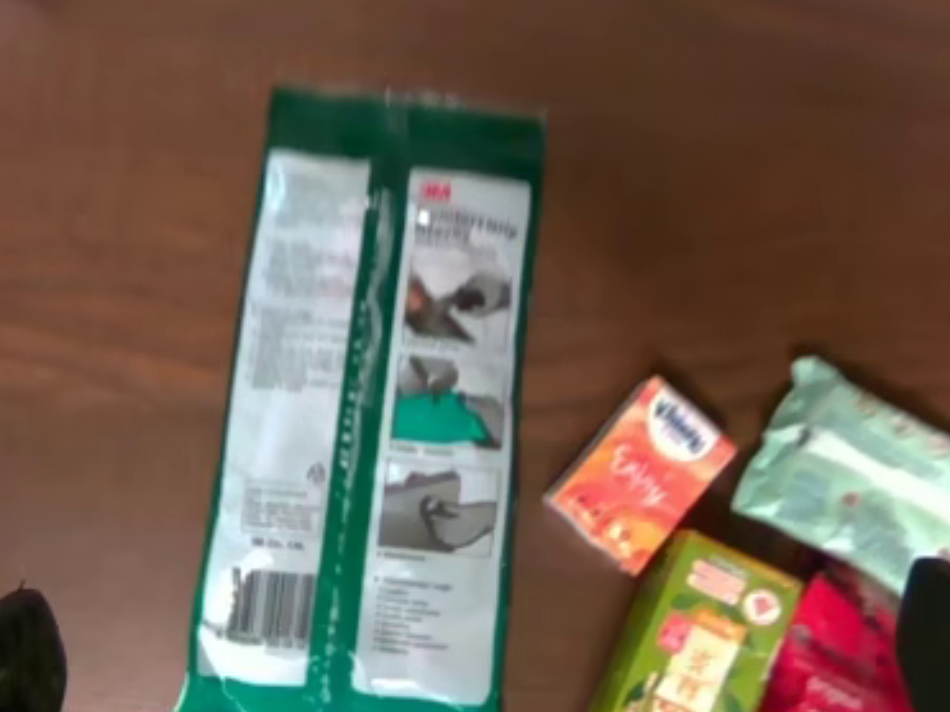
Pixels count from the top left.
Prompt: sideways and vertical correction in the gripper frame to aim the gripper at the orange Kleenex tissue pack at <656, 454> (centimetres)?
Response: Right: 8.7 cm; down: 12.8 cm

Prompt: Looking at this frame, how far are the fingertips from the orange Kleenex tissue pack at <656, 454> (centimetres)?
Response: 29.2 cm

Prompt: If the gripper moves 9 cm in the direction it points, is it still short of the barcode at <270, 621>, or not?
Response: Yes

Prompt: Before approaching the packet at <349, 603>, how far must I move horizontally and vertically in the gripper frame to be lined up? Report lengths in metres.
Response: Left: 0.049 m; down: 0.181 m

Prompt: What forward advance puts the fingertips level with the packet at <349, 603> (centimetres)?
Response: 21.0 cm

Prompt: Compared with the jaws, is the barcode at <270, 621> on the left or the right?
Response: Left

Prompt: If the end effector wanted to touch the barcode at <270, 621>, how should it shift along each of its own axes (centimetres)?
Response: Left: 8.2 cm; down: 18.4 cm; forward: 20.1 cm

